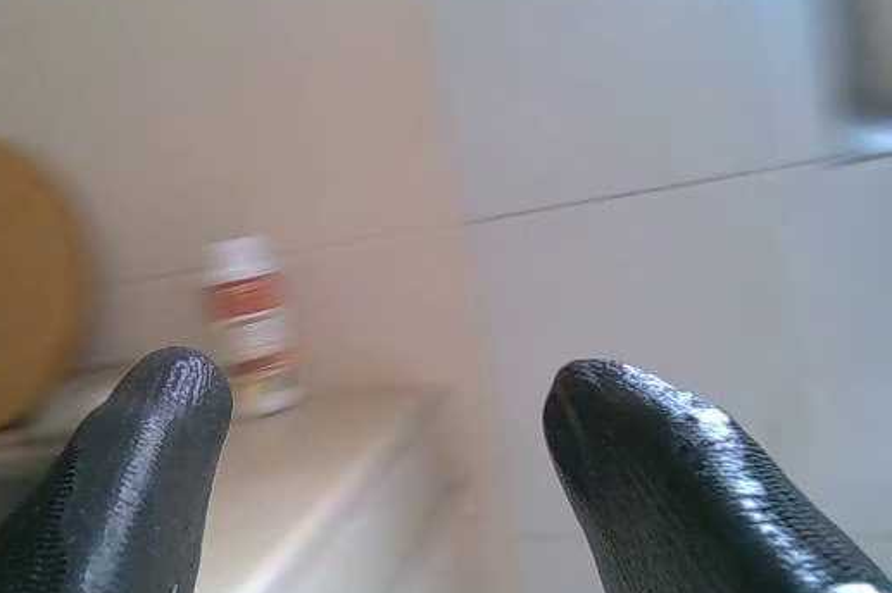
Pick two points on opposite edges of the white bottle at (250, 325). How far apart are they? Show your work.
Physical span ≈ 6.2 cm
Edges: (215, 332), (287, 319)
Apparent span = √((287 - 215)² + (332 - 319)²) = 73 px
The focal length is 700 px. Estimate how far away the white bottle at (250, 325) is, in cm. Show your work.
Depth = focal length × physical span / apparent span = 700 × 6.2 / 73 = 59.5 cm
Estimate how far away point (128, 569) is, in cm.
6.1
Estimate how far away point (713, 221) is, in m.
0.451
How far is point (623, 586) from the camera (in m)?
0.079
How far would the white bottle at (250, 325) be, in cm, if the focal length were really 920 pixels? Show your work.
Depth = focal length × physical span / apparent span = 920 × 6.2 / 73 = 78.1 cm
